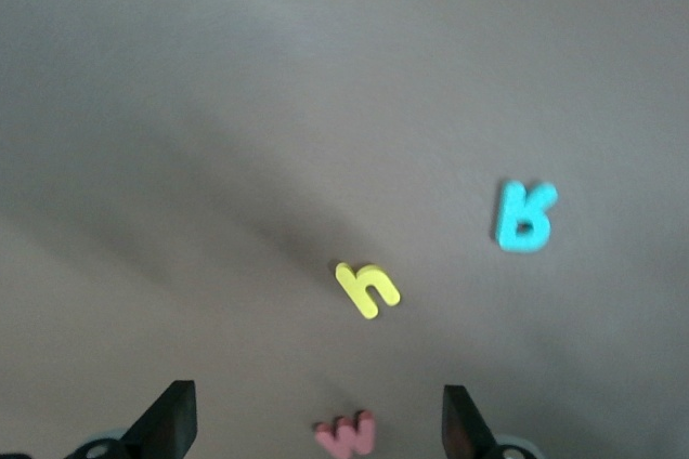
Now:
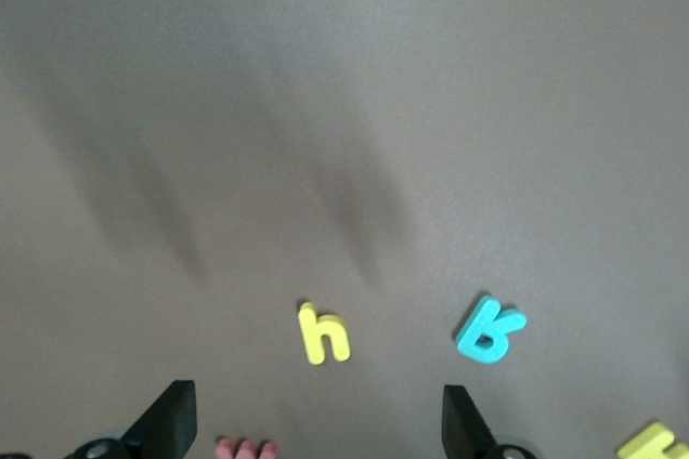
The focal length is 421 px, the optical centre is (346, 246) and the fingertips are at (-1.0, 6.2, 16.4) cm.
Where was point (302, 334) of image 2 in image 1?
[348, 294]
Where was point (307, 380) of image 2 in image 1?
[371, 337]
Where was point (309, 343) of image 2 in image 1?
[357, 301]
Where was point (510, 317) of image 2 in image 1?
[540, 195]
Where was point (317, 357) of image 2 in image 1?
[371, 311]
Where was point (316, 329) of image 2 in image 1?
[358, 284]
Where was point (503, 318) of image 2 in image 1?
[533, 199]
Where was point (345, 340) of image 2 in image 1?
[389, 284]
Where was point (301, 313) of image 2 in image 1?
[338, 275]
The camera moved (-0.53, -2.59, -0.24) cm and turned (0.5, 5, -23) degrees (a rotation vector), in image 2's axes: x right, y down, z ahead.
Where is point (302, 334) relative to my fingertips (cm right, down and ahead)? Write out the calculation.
Match in image 1: (348, 294)
Lens distortion: small
Corrected for the turn = (348, 294) rotated by (-0.5, -5, 23) degrees = (292, 288)
Shift in y = 288 - 334 = -46 px
Pixels from centre = 288 - 246 = 42 px
Depth = (focal length * move down - pixels from centre * move ahead) / shift = (421 * (-2.59) - 42 * (-0.24)) / (-46) = (-1090.39 - (-10.08)) / (-46) = -1080.31 / (-46) = 23.5 cm
Right of the camera = (x - centre x) * depth / focal length = (302 - 346) * 23.5 / 421 = -2.5 cm
Down from the camera = (y - centre y) * depth / focal length = (334 - 246) * 23.5 / 421 = 4.9 cm
From the fingertips = (right, down, depth) - fingertips = (-2.5, 4.9, 23.5) - (-1.0, 6.2, 16.4) = (-1.5, -1.3, 7.1) cm
Is that point where the fingertips would close? no
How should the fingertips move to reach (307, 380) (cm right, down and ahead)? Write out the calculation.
Match in image 1: (371, 337)
Lens distortion: small
Corrected for the turn = (371, 337) rotated by (-0.5, -5, 23) degrees = (297, 336)
Shift in y = 336 - 380 = -44 px
Pixels from centre = 336 - 246 = 90 px
Depth = (focal length * move down - pixels from centre * move ahead) / shift = (421 * (-2.59) - 90 * (-0.24)) / (-44) = (-1090.39 - (-21.6)) / (-44) = -1068.79 / (-44) = 24.3 cm
Right of the camera = (x - centre x) * depth / focal length = (307 - 346) * 24.3 / 421 = -2.3 cm
Down from the camera = (y - centre y) * depth / focal length = (380 - 246) * 24.3 / 421 = 7.7 cm
From the fingertips = (right, down, depth) - fingertips = (-2.3, 7.7, 24.3) - (-1.0, 6.2, 16.4) = (-1.3, 1.5, 7.9) cm
Is that point where the fingertips would close? no
